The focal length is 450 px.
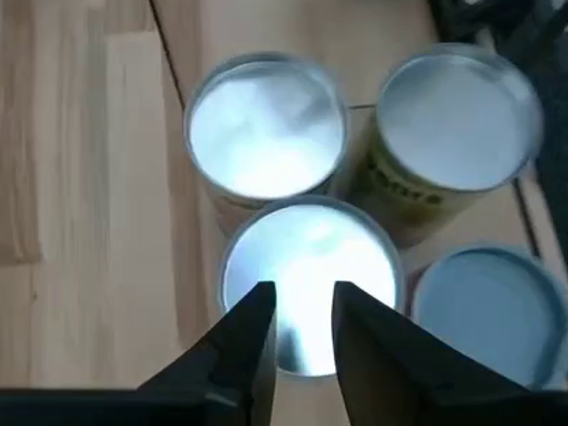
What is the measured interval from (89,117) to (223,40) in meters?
0.123

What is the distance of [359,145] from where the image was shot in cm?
22.8

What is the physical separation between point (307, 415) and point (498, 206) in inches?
6.95

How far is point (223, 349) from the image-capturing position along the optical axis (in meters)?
0.070

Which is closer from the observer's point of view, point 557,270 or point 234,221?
point 234,221

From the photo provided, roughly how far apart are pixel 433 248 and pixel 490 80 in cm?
11.5

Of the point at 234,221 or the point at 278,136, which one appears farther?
the point at 234,221

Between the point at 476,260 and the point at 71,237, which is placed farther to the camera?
the point at 71,237

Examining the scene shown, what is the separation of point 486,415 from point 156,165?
0.309 metres

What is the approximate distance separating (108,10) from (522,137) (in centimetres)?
33.7

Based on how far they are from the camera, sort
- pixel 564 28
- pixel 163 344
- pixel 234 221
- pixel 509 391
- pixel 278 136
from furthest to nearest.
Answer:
pixel 163 344 > pixel 564 28 > pixel 234 221 > pixel 278 136 > pixel 509 391

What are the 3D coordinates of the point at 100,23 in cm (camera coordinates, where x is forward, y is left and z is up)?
(36.9, 15.3, 15.7)

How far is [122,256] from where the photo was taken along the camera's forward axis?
30.6 centimetres

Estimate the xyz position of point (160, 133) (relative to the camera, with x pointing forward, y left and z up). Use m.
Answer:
(0.338, 0.094, 0.060)

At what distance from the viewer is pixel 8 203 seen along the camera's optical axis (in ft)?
1.032

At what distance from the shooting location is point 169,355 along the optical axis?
0.941ft

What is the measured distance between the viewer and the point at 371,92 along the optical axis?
1.168 ft

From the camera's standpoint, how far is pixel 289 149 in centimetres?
18.3

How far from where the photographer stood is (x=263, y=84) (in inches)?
7.47

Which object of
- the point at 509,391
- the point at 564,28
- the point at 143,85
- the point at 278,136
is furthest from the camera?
the point at 143,85

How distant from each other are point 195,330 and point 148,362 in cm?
3.6

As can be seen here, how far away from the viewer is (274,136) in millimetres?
185

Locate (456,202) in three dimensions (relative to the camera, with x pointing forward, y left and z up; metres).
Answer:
(0.194, -0.073, 0.004)
